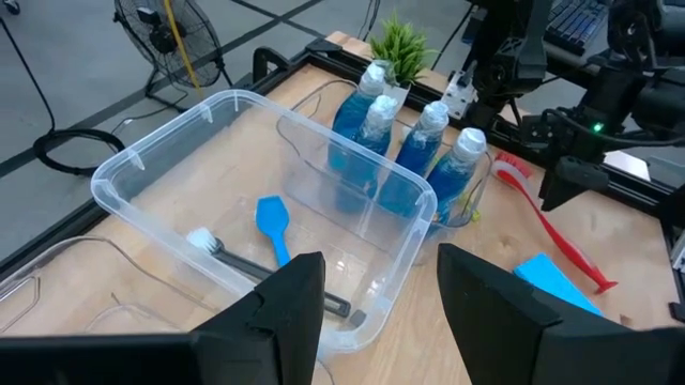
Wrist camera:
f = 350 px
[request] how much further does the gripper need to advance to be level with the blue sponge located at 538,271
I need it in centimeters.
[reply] ~30.8 centimeters
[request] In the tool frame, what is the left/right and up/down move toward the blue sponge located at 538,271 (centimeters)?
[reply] right by 25.1 centimeters / down by 19.9 centimeters
